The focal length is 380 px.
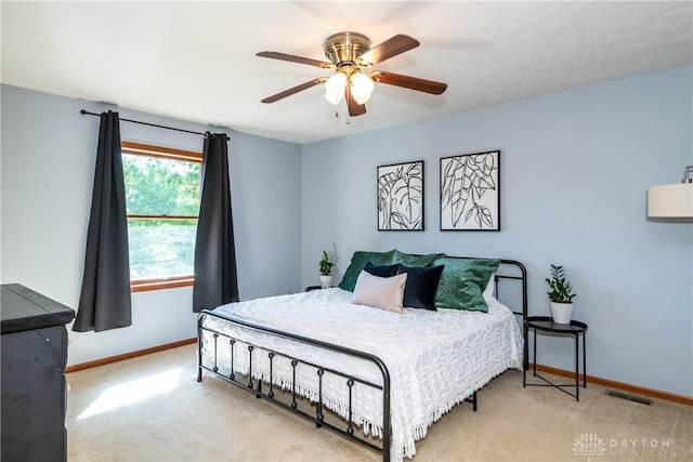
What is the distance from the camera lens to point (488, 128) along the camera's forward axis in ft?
12.5

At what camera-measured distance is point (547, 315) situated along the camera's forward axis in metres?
3.46

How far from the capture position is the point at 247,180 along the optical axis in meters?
4.93

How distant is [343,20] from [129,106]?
2.67 meters

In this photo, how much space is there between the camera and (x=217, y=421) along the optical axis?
257 cm

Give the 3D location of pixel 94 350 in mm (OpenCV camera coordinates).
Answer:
(-2409, 1140, 3658)

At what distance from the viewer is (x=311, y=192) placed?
18.0 feet

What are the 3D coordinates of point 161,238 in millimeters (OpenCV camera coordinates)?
(-2032, 83, 4207)

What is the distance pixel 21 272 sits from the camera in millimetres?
3260

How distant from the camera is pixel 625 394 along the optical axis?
2.99m

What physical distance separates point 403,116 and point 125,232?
121 inches

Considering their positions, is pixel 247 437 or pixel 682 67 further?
pixel 682 67

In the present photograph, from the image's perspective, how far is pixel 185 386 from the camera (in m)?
3.13

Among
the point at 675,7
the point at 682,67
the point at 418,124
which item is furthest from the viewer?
the point at 418,124

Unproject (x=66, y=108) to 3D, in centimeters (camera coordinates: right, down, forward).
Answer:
(-256, -112, 349)

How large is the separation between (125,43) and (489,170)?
3.18 metres

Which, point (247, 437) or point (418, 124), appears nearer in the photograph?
point (247, 437)

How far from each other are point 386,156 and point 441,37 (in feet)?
7.41

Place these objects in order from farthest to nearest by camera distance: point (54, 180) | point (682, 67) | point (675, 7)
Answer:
point (54, 180) → point (682, 67) → point (675, 7)

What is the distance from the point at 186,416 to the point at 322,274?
2.66 m

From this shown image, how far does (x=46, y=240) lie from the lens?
340cm

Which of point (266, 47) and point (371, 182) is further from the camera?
point (371, 182)

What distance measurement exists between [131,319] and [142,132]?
6.30 feet
